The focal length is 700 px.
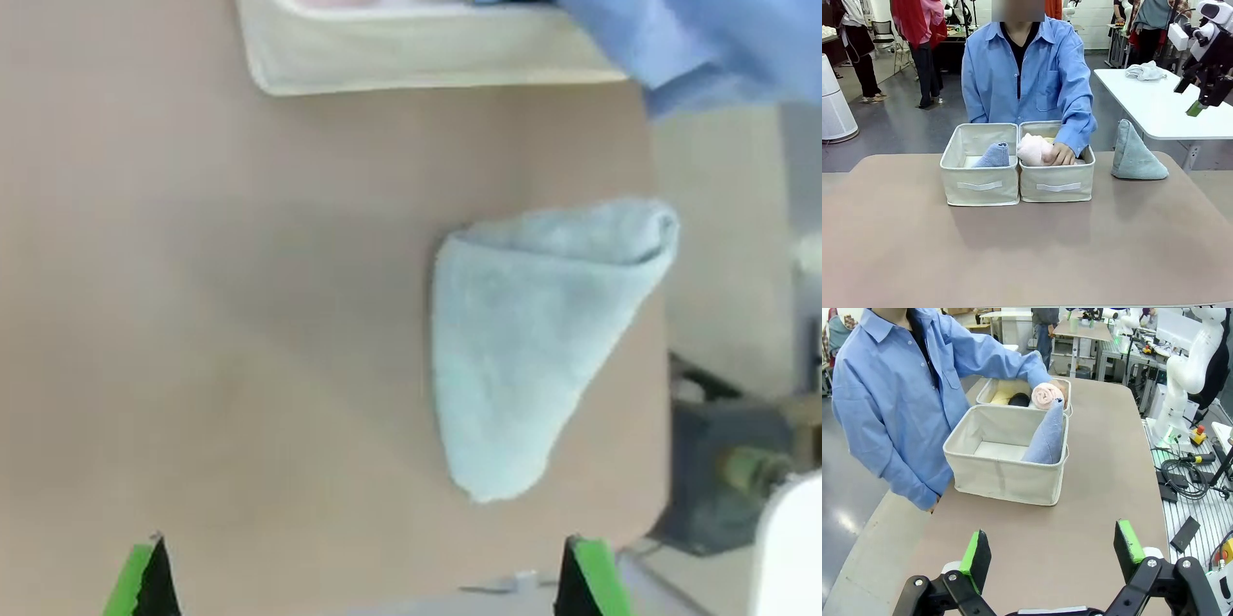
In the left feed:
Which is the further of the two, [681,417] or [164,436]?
[681,417]

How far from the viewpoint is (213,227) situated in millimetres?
431

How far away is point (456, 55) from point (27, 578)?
1.459ft

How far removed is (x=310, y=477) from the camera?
0.461 metres

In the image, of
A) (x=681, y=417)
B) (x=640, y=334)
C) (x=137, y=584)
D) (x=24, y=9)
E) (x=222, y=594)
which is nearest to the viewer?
(x=137, y=584)

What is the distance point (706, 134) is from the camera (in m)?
1.576

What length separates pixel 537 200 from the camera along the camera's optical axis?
48.8cm

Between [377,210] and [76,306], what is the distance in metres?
0.205

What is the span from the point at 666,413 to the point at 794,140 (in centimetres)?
150.7

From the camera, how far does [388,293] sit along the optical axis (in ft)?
1.524

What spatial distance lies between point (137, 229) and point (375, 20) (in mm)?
206

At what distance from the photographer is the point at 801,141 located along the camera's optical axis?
66.06 inches

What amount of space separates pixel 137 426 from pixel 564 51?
0.359m

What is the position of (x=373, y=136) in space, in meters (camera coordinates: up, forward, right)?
(0.113, 0.454, -0.024)

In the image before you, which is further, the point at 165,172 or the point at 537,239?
the point at 165,172

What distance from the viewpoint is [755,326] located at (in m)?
1.661

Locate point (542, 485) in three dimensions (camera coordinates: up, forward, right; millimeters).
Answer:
(-130, 506, 99)

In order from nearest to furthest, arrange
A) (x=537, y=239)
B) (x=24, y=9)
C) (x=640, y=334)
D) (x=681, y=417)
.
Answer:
(x=537, y=239) → (x=24, y=9) → (x=640, y=334) → (x=681, y=417)

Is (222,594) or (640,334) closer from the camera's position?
(222,594)

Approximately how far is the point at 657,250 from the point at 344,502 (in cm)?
28.4

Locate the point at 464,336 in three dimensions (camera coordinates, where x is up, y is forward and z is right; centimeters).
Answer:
(-1.6, 41.5, 3.2)

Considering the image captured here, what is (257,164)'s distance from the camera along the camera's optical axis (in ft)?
1.427

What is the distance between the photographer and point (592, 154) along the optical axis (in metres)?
0.497
